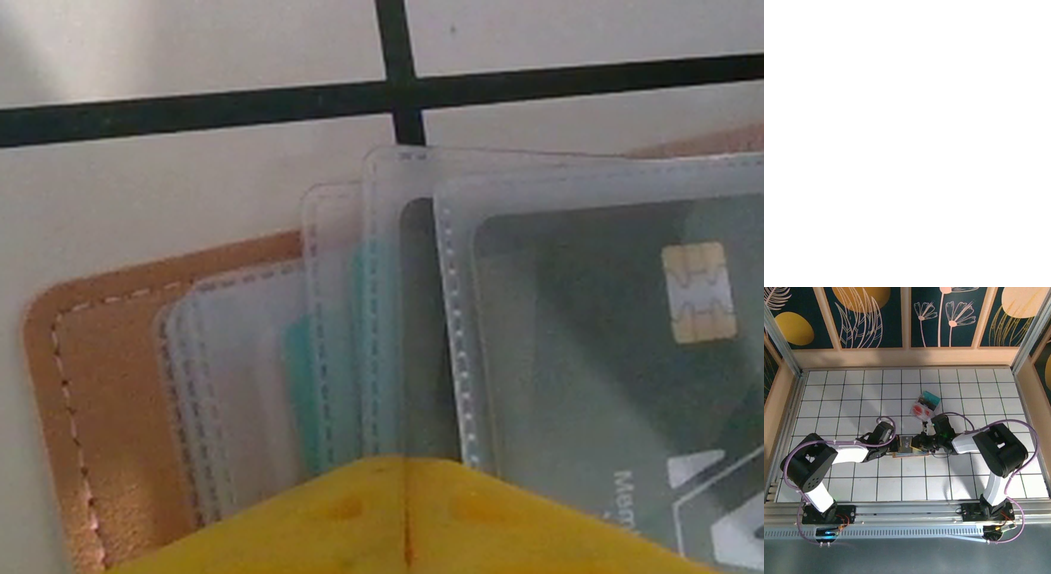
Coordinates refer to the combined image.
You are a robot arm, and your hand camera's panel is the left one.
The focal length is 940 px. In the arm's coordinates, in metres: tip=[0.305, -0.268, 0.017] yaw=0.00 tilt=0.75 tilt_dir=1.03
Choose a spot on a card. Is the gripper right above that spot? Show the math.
Card: at (672, 332)
Where the gripper would land: (348, 491)
Error right in the picture ~ 0.034 m
Error up in the picture ~ 0.018 m
Picture right, in the arm's axes = (cos(yaw), sin(yaw)) = (cos(0.00), sin(0.00)) = (1.000, 0.000)
Picture up, in the arm's axes = (-sin(yaw), cos(yaw)) = (0.000, 1.000)
Move = error right * picture right + error up * picture up = 0.034 * (1.000, 0.000) + 0.018 * (0.000, 1.000) = (0.034, 0.018) m
Target = tip + move = (0.305, -0.268) + (0.034, 0.018) = (0.339, -0.250) m
Length of the move = sqrt(0.034**2 + 0.018**2) = 0.038 m
Lined up (within 0.02 m)? 0.038 >= 0.02, so no
